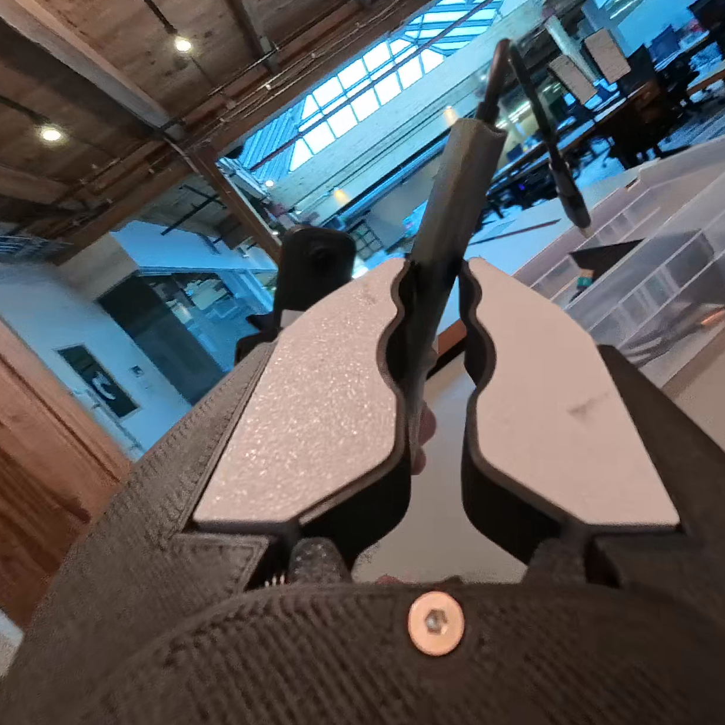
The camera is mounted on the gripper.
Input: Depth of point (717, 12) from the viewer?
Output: 298.4 cm
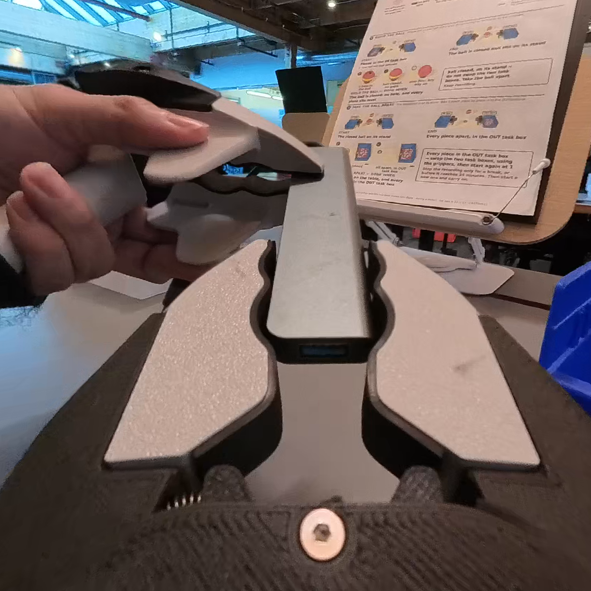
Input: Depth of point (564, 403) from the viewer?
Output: 7.0 cm
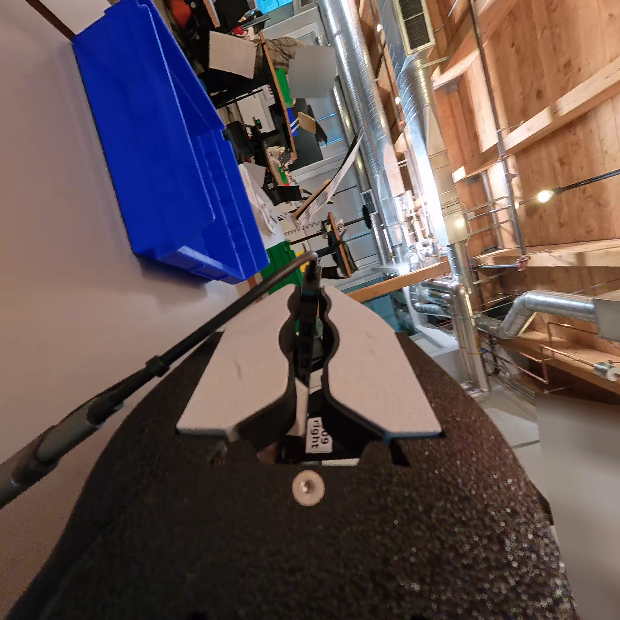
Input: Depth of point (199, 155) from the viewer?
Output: 47.8 cm
